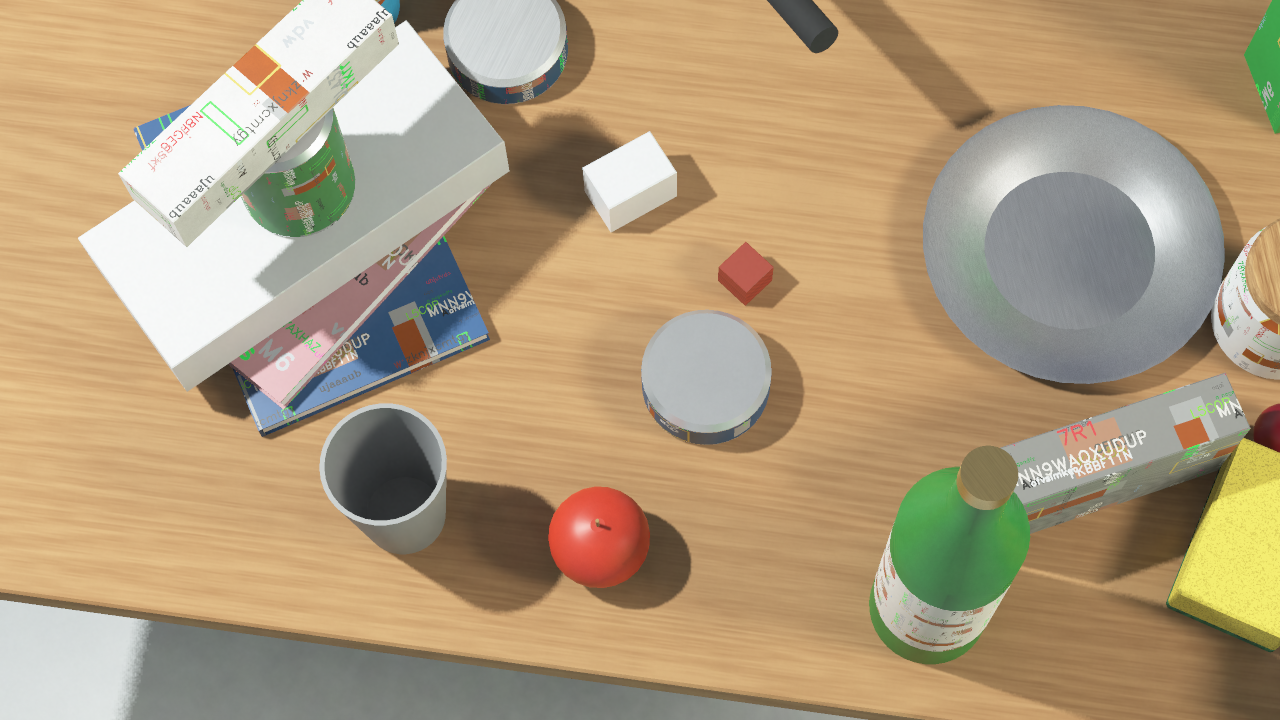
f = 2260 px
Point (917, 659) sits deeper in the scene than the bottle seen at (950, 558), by 0.2 metres.
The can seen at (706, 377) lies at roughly 1.5 metres from the camera.
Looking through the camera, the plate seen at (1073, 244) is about 1.5 metres away.
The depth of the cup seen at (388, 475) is 1.5 metres.
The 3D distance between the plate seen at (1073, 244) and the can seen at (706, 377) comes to 0.3 metres.
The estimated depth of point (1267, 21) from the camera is 1.5 metres.
